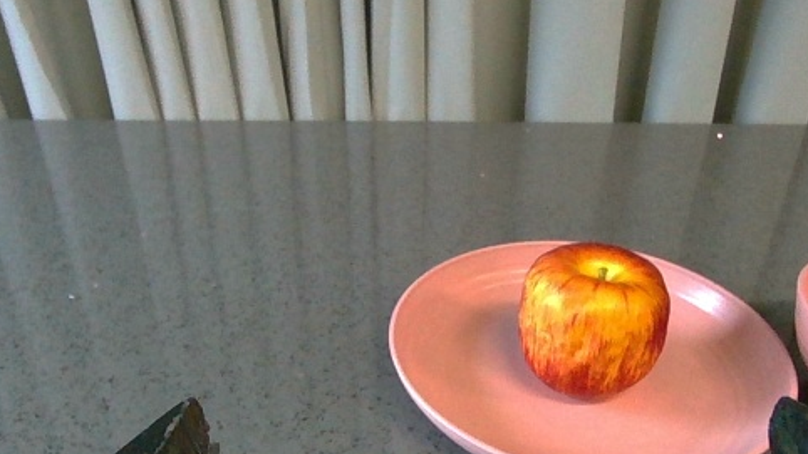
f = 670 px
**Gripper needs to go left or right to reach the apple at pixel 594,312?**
right

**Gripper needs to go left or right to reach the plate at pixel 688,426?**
right

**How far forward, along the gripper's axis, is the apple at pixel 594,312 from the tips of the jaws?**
16.3 cm

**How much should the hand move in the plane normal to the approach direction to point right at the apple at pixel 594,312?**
right: 6.8 cm; down: 9.2 cm

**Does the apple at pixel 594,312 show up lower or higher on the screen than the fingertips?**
higher

